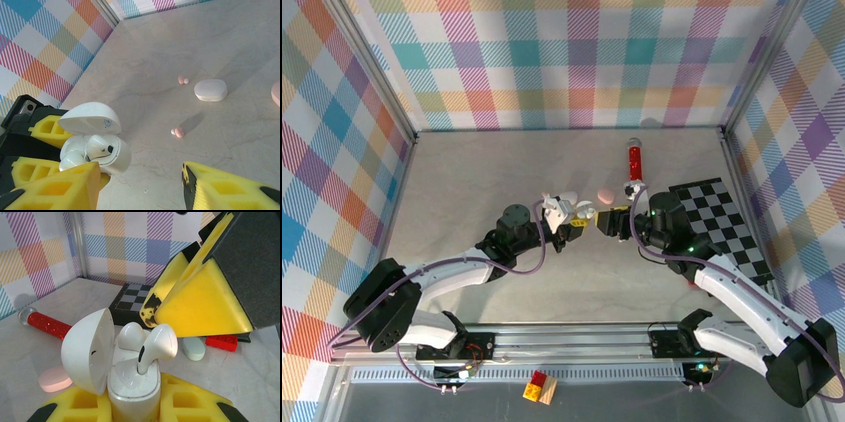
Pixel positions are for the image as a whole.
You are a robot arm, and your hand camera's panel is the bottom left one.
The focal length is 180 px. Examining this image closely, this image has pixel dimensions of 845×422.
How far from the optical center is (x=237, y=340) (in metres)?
0.433

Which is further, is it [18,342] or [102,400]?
[18,342]

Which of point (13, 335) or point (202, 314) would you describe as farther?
point (13, 335)

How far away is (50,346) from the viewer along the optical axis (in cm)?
41.5

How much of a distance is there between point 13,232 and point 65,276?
24.4cm

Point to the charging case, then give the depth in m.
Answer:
[132,392], 0.061 m

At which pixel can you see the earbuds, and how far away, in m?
[153, 343], 0.066 m

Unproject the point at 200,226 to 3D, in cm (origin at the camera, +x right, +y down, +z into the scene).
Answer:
(18.6, -28.0, 55.4)

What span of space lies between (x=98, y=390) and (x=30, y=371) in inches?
14.41

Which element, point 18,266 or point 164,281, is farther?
point 18,266

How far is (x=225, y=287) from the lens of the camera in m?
0.071

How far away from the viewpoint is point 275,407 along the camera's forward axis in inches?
11.82

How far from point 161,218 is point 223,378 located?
50.9 centimetres

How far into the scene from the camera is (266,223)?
6.9 cm

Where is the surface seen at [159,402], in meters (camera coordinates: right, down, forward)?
(0.007, 0.031, 0.066)

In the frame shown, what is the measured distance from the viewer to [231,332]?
7.6 cm

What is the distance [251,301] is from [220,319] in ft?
0.044

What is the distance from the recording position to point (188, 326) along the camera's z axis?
85mm

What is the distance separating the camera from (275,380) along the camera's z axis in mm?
343
